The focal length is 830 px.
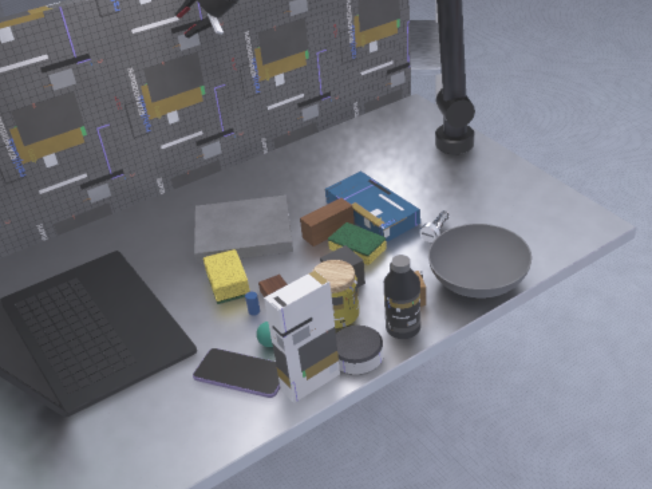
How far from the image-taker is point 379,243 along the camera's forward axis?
1.536 metres

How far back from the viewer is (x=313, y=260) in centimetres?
155.5

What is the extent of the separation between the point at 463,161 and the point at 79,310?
828mm

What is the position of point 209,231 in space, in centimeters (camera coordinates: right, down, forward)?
(-21.8, -2.5, 160.9)

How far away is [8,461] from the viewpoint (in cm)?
125.5

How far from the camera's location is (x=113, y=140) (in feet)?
5.530

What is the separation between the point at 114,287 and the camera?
1.525 metres

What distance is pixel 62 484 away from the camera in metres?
1.213

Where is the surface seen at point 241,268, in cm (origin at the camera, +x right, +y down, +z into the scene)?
(-14.7, 4.3, 149.4)

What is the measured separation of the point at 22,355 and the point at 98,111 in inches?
20.30

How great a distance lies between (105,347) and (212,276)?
8.37 inches

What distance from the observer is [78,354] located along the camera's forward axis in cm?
140.0

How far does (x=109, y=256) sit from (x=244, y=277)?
0.945 ft

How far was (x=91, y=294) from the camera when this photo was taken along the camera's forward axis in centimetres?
151.6

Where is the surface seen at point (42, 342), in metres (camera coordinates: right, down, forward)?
(-0.465, 0.162, 1.428)

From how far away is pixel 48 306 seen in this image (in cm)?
149.9
